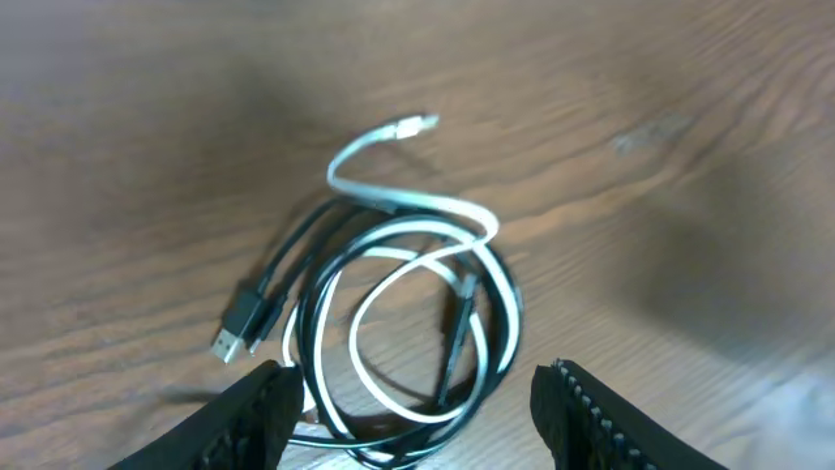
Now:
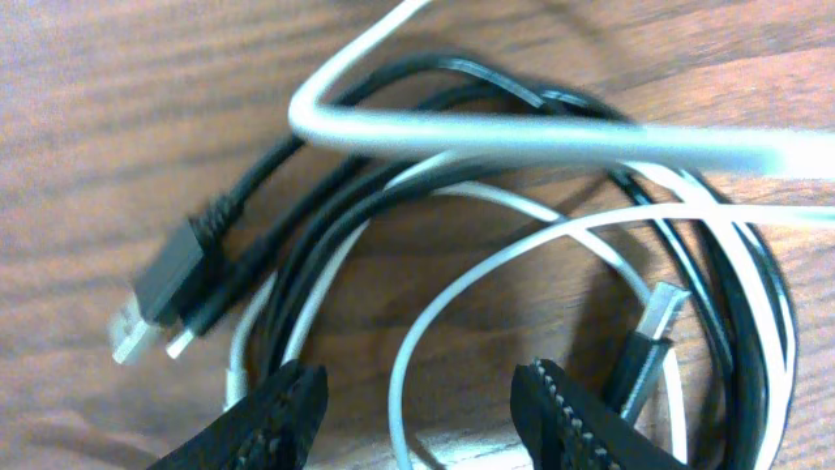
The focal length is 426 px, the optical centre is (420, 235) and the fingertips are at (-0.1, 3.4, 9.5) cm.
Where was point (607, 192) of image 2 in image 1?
[435, 243]
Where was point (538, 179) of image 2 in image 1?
[404, 241]
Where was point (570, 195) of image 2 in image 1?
[419, 247]
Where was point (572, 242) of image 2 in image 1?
[423, 267]
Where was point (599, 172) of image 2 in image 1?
[430, 235]
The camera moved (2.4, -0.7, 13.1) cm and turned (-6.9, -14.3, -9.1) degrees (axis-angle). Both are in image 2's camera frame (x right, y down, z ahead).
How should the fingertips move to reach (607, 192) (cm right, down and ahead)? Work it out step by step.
Match in image 1: (435, 243)
Lens distortion: small
Without the rotation = (435, 243) rotated by (6.9, 14.3, 9.1) degrees = (547, 202)
Shift in x = 547 − 607 = -60 px
Pixels from centre = 547 − 420 = 127 px
Depth = (focal length × move right − pixels from centre × move ahead) ÷ shift = (426 × 2.4 − 127 × 13.1) ÷ (-60) = (1022.4 − 1663.7) ÷ (-60) = -641.3 ÷ (-60) = 10.7 cm
Right of the camera = (x − centre x) × depth ÷ focal length = (607 − 420) × 10.7 ÷ 426 = 4.7 cm
Down from the camera = (y − centre y) × depth ÷ focal length = (192 − 235) × 10.7 ÷ 426 = -1.1 cm
From the fingertips = (right, down, depth) − fingertips = (4.7, -1.1, 10.7) − (-0.1, 3.4, 9.5) = (4.8, -4.5, 1.2) cm
Between the fingers? no
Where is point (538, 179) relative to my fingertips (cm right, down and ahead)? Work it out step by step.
Match in image 1: (404, 241)
Lens distortion: small
Without the rotation = (404, 241) rotated by (6.9, 14.3, 9.1) degrees = (515, 195)
Shift in x = 515 − 538 = -23 px
Pixels from centre = 515 − 420 = 95 px
Depth = (focal length × move right − pixels from centre × move ahead) ÷ shift = (426 × 2.4 − 95 × 13.1) ÷ (-23) = (1022.4 − 1244.5) ÷ (-23) = -222.1 ÷ (-23) = 9.7 cm
Right of the camera = (x − centre x) × depth ÷ focal length = (538 − 420) × 9.7 ÷ 426 = 2.7 cm
Down from the camera = (y − centre y) × depth ÷ focal length = (179 − 235) × 9.7 ÷ 426 = -1.3 cm
From the fingertips = (right, down, depth) − fingertips = (2.7, -1.3, 9.7) − (-0.1, 3.4, 9.5) = (2.8, -4.7, 0.2) cm
Between the fingers? no
